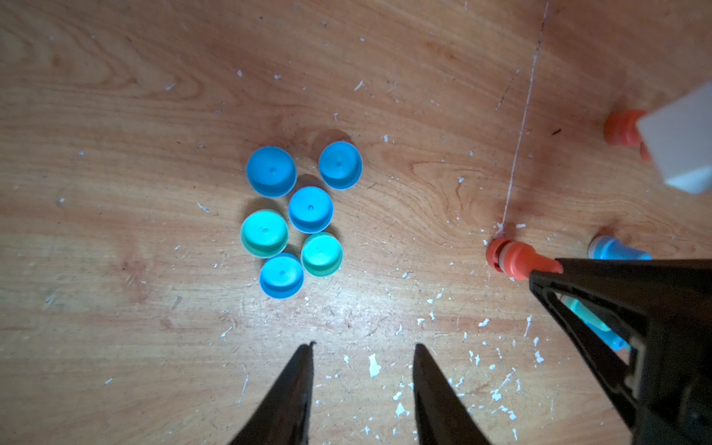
**Suppose the blue cap near (x=270, y=164) is dragged straight away from the orange cap near (x=513, y=257). Which way does it move in the camera's view, right or left?**
left

**Sweeping a vertical line from the image's left edge toward its right, would it reach the blue cap near (x=270, y=164) before the orange cap near (x=513, y=257)?**
yes

**A horizontal line sweeps up the photo from the bottom edge. Which of the blue cap near (x=270, y=164) or the orange cap near (x=513, y=257) does it touch first?**
the orange cap

